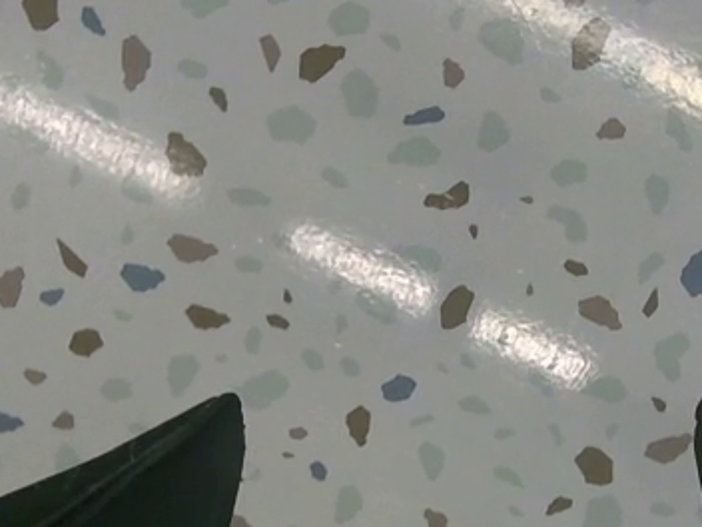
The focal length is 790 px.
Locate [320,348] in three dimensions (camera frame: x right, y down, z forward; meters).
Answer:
(-0.013, 0.037, 0.349)

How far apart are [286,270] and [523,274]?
10.1 cm

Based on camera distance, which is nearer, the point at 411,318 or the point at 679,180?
the point at 679,180

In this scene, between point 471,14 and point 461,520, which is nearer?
point 471,14

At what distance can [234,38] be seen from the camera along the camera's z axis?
32.4cm

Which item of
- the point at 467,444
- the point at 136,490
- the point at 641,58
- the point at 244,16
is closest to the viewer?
the point at 136,490

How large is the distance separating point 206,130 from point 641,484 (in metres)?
0.244

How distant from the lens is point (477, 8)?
30.4 cm

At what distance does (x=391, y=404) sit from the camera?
1.149 feet

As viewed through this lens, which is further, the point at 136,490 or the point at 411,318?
the point at 411,318

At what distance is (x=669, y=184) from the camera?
0.306m

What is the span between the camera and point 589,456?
1.115ft

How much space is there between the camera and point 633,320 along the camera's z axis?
1.056 ft

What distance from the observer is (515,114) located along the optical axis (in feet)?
1.020

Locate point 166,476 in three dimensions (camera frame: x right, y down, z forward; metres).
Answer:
(-0.026, 0.031, 0.116)

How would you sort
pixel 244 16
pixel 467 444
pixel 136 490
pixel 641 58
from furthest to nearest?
1. pixel 467 444
2. pixel 244 16
3. pixel 641 58
4. pixel 136 490

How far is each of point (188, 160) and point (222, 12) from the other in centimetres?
6.0

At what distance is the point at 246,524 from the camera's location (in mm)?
378

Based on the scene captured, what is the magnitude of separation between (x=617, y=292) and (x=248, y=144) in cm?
16.4

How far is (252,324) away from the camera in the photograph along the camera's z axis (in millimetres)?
352

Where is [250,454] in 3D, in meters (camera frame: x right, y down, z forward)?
(-0.046, 0.088, 0.368)

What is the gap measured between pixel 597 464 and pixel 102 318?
0.755 ft

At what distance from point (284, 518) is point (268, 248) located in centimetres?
13.1
